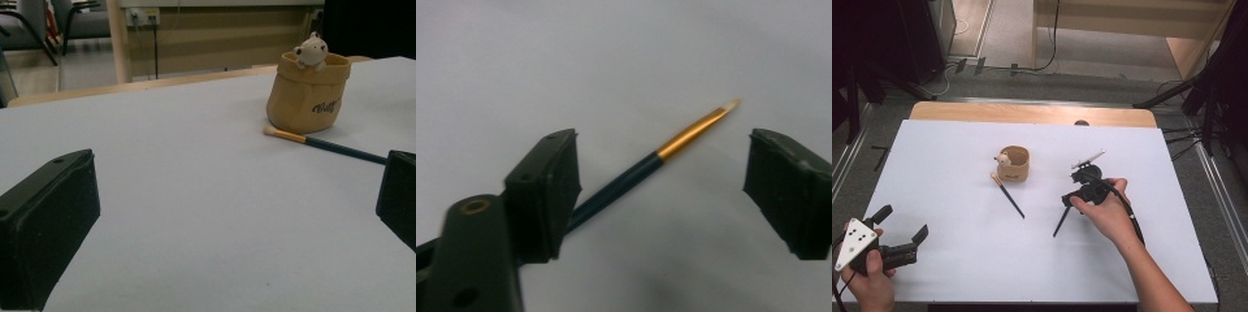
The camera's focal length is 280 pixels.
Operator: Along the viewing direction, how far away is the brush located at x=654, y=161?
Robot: about 5.1 inches
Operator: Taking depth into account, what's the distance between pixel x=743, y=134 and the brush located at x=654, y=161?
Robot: about 1.7 inches
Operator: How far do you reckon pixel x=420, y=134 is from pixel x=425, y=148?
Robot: about 0.3 inches
